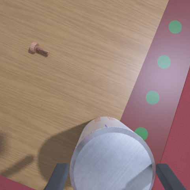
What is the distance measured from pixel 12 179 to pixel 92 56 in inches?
8.51

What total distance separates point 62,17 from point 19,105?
148 mm

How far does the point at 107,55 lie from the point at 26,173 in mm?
212

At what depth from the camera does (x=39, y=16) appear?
9.98 inches

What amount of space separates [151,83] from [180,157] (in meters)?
1.076

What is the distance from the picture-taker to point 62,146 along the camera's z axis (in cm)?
24.5

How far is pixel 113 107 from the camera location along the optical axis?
24.8 cm

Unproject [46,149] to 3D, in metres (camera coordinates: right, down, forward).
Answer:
(-0.072, 0.080, 0.245)

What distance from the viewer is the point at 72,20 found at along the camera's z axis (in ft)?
0.831

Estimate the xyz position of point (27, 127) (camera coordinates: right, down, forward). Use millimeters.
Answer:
(-99, 49, 246)

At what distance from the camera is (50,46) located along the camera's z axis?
251 mm

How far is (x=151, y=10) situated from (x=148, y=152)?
0.721 feet

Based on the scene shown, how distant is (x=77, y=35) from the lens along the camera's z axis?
9.93 inches

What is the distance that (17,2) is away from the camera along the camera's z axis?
0.834ft

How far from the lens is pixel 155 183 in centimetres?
108.8

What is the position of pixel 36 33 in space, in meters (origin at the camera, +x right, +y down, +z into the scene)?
(-0.089, -0.094, 0.252)

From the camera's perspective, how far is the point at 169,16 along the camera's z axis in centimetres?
25.5
